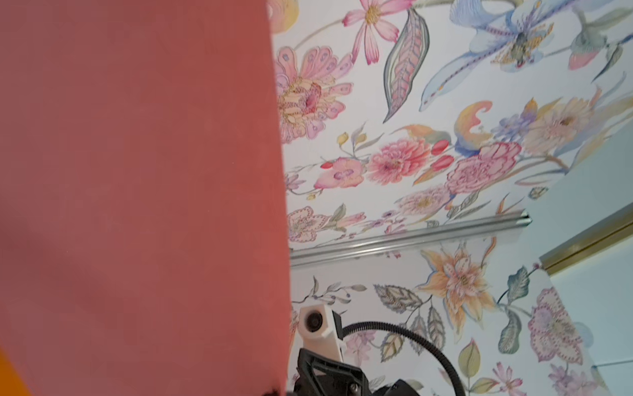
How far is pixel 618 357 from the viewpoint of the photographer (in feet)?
6.306

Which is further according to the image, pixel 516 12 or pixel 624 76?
pixel 624 76

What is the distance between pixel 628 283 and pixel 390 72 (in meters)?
2.056

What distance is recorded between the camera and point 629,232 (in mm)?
1789

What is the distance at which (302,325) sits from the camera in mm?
353

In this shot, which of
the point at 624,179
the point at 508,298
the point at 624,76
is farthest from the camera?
the point at 624,179

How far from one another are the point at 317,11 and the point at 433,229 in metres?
0.705

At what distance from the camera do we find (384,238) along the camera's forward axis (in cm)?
90.8

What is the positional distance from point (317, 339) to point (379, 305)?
0.537 metres

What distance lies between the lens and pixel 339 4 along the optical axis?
1.185 feet

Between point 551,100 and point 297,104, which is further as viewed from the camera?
point 551,100

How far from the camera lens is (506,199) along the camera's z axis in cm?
89.2

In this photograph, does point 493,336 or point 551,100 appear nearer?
point 551,100

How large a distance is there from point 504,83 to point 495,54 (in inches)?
2.65

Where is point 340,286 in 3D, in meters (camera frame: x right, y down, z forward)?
(0.056, 0.212, 0.860)

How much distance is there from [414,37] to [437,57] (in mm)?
54

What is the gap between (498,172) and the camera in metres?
0.767

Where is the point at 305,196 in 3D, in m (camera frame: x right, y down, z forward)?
(-0.024, -0.002, 0.653)

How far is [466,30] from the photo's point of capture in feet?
1.428

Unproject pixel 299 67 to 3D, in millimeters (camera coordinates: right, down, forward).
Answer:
(-23, -142, 410)

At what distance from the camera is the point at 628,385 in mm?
1896

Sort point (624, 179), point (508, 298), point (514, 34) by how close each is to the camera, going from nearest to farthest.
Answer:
point (514, 34) → point (508, 298) → point (624, 179)

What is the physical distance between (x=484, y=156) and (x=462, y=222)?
294mm
